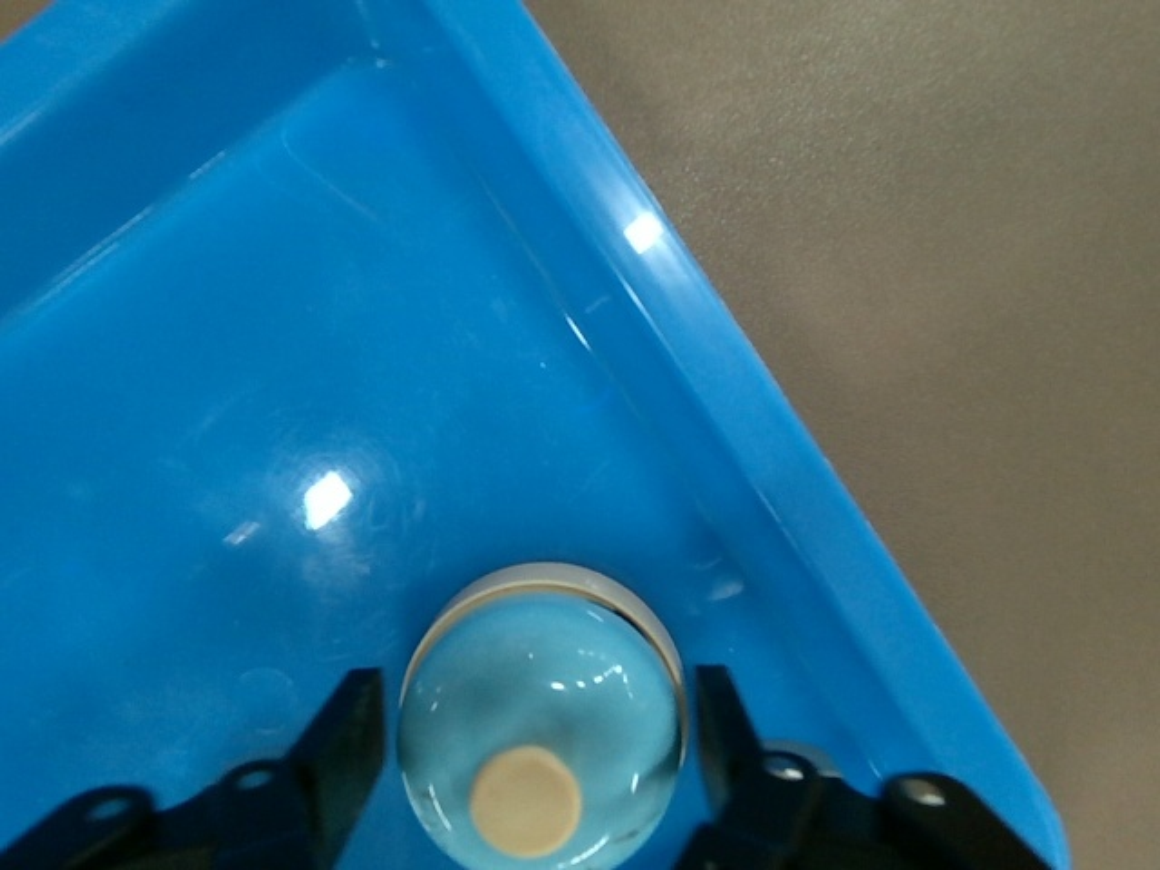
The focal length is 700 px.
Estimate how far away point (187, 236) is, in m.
0.161
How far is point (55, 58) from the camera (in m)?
0.128
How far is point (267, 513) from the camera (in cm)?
16.7
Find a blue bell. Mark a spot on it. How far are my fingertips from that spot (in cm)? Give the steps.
Where the fingertips would meet: at (537, 693), depth ≈ 16.4 cm
Blue bell: at (544, 734), depth ≈ 12.7 cm
Forward = object depth - fingertip depth = 12.7 - 16.4 = -3.7 cm
Right of the fingertips ≈ 0.4 cm
Down from the fingertips ≈ -0.6 cm
Distance = √(forward² + right² + down²) = √((-3.7)² + 0.4² + (-0.6)²) = 3.8 cm
